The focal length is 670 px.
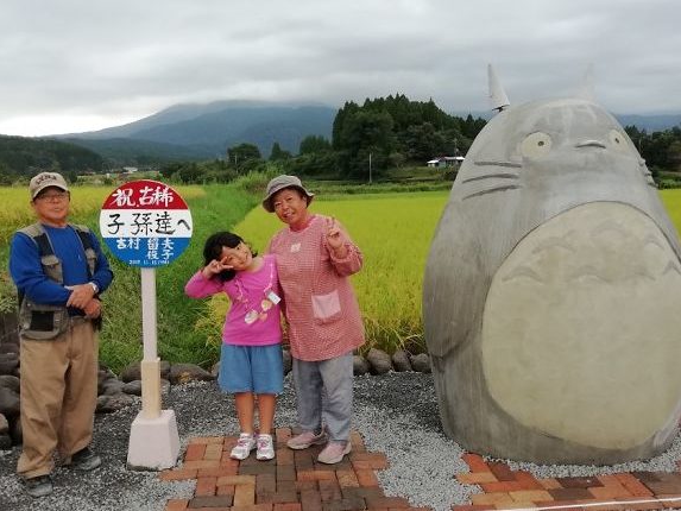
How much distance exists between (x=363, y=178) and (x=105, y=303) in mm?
27227

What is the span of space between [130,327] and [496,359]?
433cm

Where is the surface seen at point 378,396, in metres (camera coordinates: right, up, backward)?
(0.25, -0.94, -4.45)

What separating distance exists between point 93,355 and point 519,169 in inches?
92.0

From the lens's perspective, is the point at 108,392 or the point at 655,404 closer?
the point at 655,404

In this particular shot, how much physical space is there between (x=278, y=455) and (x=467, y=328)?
118 centimetres

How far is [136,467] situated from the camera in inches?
133

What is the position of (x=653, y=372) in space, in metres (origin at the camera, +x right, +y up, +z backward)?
(1.47, -0.55, -3.19)

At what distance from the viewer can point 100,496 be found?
3.10 m

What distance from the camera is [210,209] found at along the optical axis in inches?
635

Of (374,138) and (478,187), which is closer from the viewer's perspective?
(478,187)

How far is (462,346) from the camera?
131 inches

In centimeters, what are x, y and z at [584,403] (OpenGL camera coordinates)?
(114, -69, -316)

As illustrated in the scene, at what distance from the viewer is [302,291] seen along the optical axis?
10.6 feet

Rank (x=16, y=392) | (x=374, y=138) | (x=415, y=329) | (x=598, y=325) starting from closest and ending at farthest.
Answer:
(x=598, y=325)
(x=16, y=392)
(x=415, y=329)
(x=374, y=138)

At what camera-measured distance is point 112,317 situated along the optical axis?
667 centimetres

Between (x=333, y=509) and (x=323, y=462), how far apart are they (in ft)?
1.48

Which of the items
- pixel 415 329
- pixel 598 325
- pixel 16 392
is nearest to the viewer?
pixel 598 325

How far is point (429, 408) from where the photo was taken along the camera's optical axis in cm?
421

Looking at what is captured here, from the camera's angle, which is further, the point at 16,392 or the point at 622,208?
the point at 16,392

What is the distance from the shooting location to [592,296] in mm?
3085

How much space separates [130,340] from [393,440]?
3.36 m

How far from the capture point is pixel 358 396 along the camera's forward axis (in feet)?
14.6
